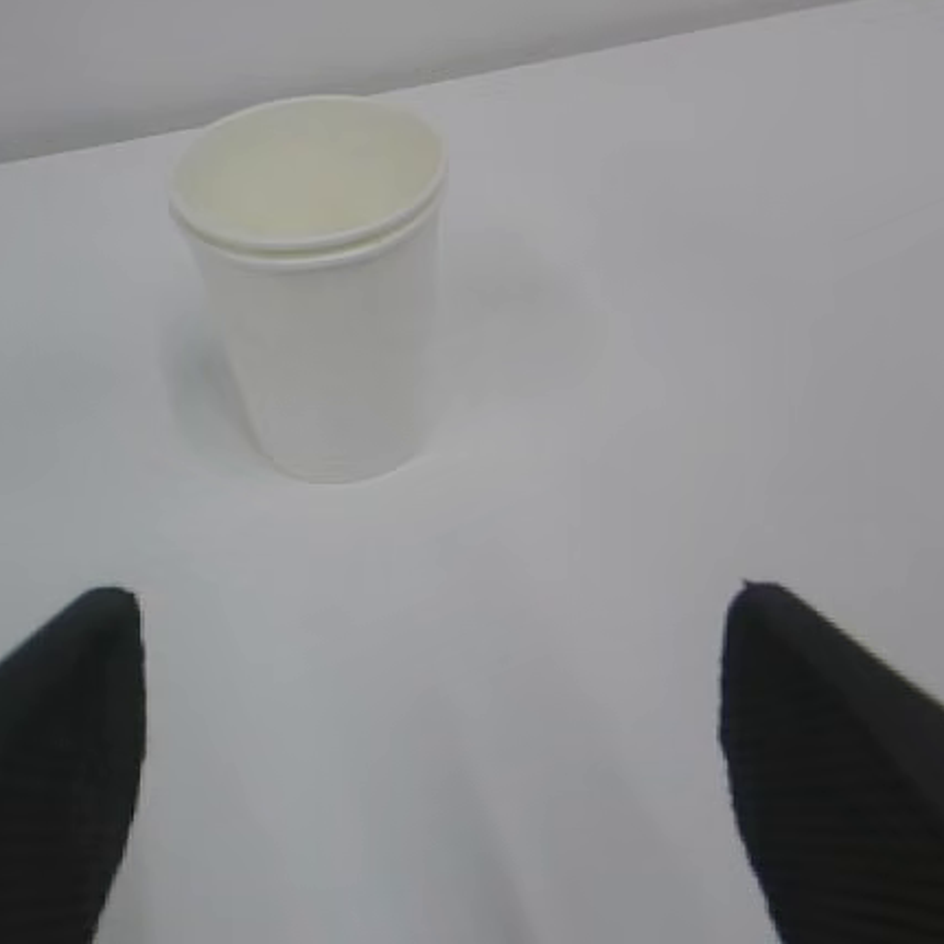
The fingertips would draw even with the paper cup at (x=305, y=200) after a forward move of 18.9 cm.
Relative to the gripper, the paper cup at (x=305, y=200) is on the left.
